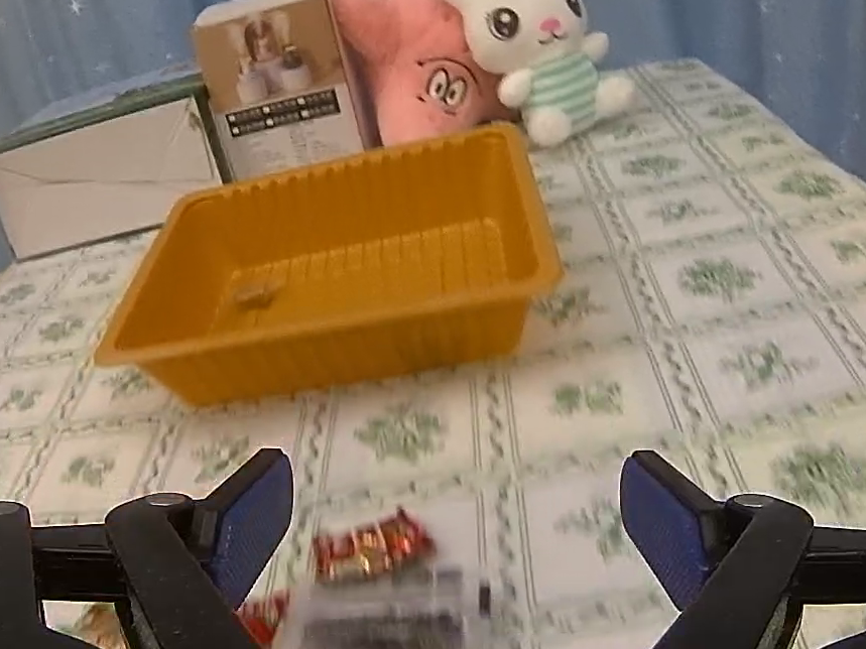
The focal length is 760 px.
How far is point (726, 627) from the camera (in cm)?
6.5
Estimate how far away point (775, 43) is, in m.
0.848
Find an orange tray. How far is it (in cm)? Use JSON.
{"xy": [410, 257], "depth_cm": 54.5}
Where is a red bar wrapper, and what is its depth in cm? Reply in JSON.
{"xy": [377, 548], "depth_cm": 31.1}
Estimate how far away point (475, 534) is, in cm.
32.8
